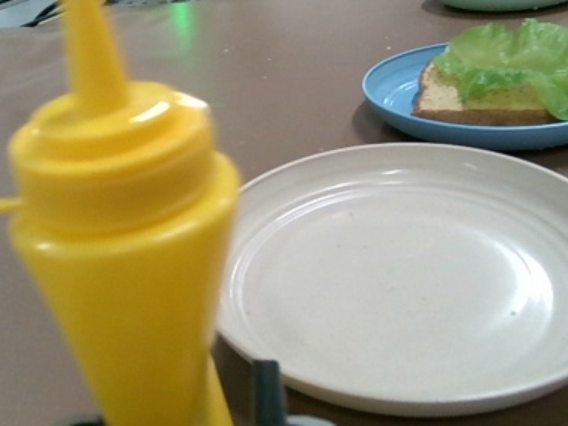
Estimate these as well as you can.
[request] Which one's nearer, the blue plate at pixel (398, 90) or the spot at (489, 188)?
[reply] the spot at (489, 188)
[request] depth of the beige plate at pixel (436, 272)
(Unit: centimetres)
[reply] about 28.6 cm
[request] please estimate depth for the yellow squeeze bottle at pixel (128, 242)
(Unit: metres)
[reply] about 0.080 m
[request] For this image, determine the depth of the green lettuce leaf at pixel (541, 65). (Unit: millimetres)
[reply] about 423 mm
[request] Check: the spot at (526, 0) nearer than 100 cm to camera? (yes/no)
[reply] yes
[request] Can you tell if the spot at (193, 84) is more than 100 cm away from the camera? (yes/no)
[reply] no
